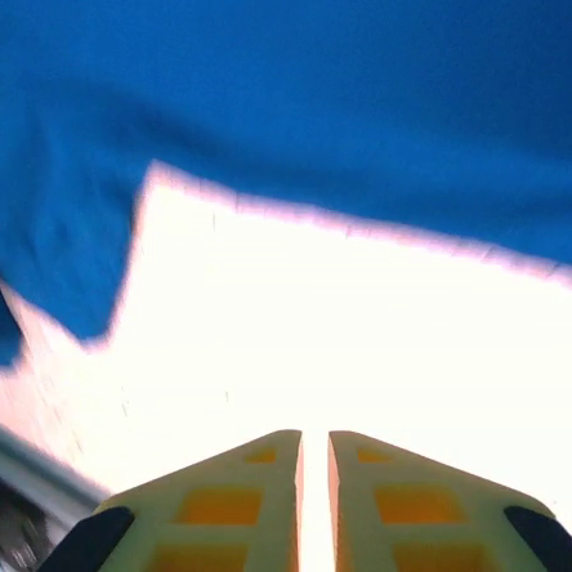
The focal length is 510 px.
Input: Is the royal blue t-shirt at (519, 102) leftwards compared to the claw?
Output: No.
